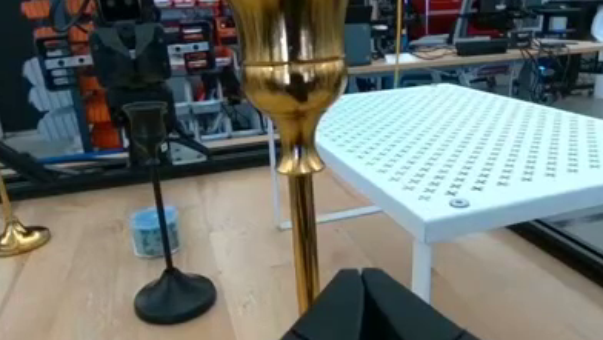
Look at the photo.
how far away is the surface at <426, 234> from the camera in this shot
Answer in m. 0.230 meters.
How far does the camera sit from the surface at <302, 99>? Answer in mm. 100 millimeters.
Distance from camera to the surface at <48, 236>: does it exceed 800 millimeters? No.
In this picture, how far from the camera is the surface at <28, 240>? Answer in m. 0.538 meters.
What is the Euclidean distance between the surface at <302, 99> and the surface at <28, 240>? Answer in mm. 536 millimeters.
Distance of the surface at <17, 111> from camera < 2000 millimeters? No.
